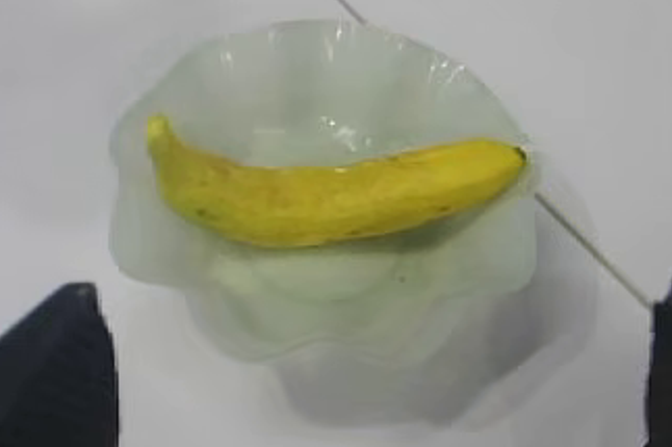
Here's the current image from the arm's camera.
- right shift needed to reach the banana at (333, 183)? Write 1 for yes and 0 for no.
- 0
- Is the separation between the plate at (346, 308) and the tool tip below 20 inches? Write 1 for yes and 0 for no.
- 1
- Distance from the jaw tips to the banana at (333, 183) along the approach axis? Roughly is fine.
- 33 centimetres ahead.
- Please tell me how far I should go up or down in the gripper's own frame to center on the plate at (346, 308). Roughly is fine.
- The up/down offset of the plate at (346, 308) from the tool axis, in the gripper's own frame, is 22 centimetres down.
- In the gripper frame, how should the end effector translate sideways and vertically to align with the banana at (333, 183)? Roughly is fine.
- It's 2 centimetres to the left and 17 centimetres down in the gripper's frame.
